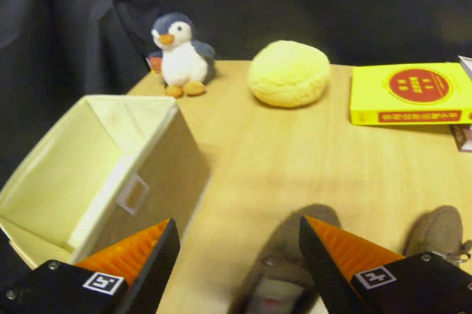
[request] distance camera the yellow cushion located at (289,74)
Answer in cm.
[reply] 41.6 centimeters from the camera.
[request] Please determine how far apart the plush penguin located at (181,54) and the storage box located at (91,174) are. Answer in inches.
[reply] The distance is about 13.7 inches.
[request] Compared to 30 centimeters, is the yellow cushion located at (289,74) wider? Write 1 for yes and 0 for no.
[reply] 0
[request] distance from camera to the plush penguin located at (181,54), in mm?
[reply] Roughly 519 millimeters from the viewpoint.
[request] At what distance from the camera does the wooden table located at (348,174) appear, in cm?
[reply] The depth is 33.0 centimeters.
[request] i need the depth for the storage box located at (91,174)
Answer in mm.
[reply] The camera is 342 millimeters from the storage box located at (91,174).
